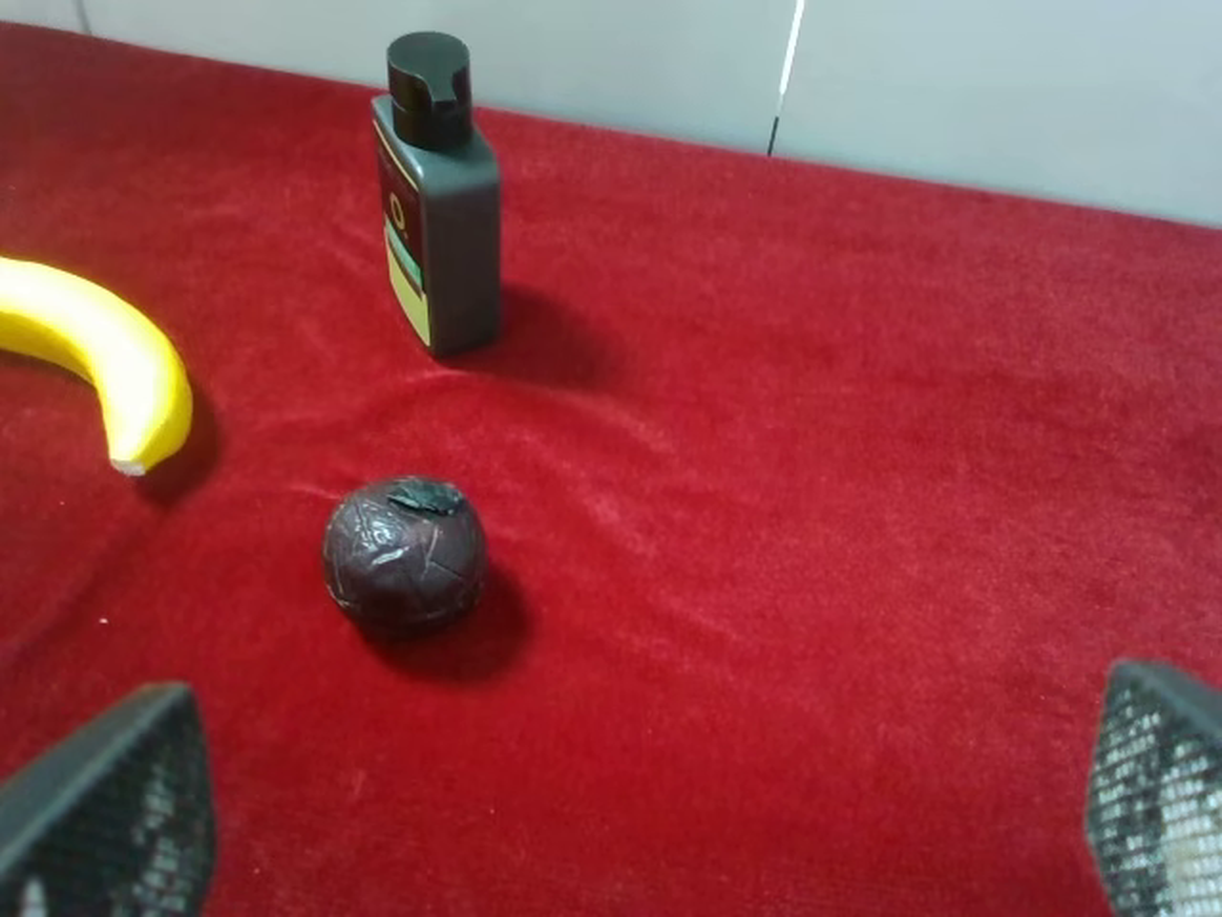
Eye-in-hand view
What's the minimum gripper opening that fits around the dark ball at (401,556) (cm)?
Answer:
5.7 cm
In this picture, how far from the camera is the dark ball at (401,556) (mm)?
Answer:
391 mm
